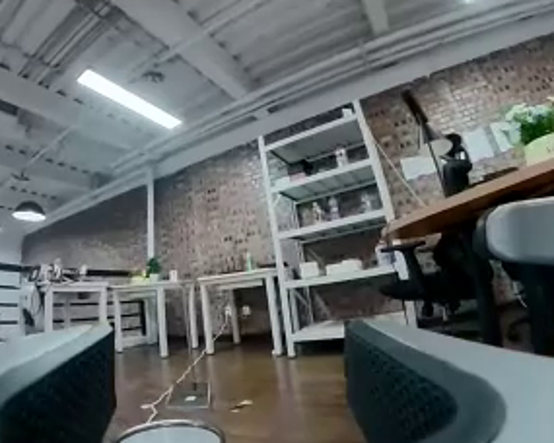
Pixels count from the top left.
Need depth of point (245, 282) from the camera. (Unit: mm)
2775 mm
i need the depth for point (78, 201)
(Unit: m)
4.848 m
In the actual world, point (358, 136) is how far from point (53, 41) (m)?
3.147 m
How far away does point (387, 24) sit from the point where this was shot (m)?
2.361 m
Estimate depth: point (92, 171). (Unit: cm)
470.2 cm
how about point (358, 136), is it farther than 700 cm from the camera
No
